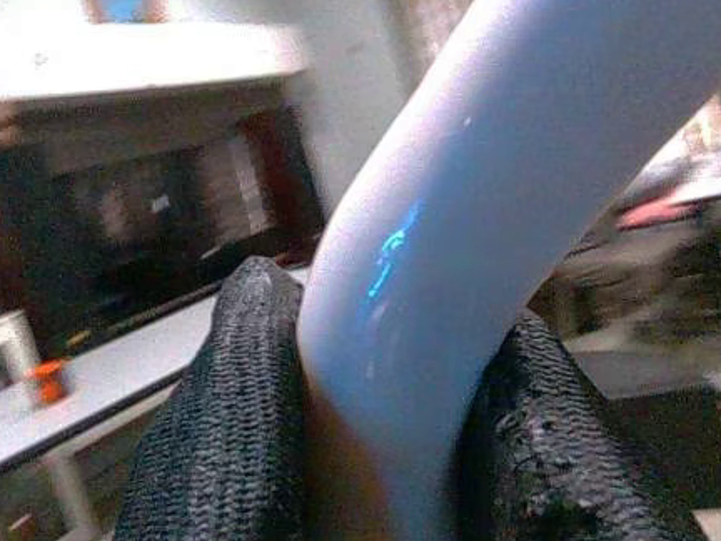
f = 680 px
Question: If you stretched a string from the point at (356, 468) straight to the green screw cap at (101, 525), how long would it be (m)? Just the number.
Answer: not found

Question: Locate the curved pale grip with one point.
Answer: (526, 167)

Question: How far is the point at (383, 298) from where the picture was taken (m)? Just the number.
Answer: 0.068

